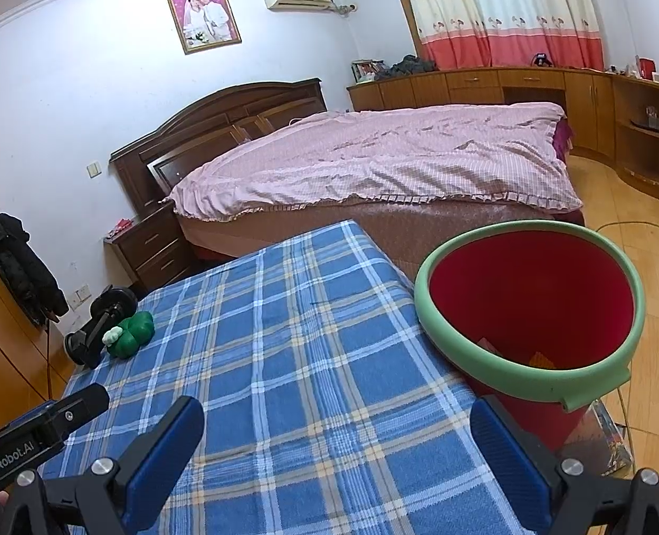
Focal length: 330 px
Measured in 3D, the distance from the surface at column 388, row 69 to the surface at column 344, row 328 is 3.5 m.
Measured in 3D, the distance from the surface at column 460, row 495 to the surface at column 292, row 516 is 0.1 m.
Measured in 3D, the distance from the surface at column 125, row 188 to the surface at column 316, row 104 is 1.9 m.
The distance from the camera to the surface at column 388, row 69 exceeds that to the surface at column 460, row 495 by 2.8 m.
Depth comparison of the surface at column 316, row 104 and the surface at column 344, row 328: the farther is the surface at column 316, row 104.
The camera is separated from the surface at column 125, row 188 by 1.8 m.
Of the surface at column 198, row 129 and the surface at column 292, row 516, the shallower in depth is the surface at column 292, row 516.
